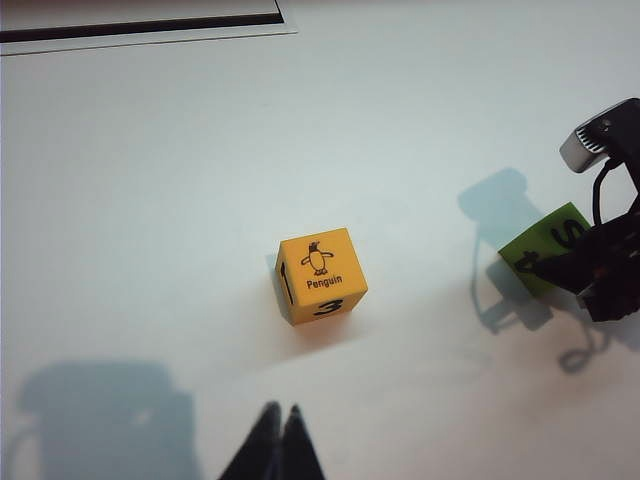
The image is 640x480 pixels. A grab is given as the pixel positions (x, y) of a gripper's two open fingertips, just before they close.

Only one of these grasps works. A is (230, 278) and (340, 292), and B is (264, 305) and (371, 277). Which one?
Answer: B

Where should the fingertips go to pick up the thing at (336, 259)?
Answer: [[260, 292], [369, 267]]

